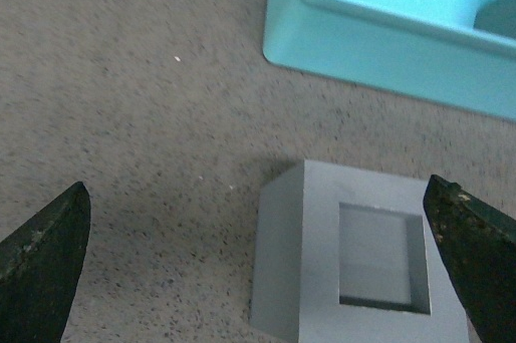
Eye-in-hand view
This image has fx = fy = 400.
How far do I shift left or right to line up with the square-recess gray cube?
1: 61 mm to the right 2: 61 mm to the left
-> 1
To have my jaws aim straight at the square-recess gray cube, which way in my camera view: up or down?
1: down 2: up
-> 1
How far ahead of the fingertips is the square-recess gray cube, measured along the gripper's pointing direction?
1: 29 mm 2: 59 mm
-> 2
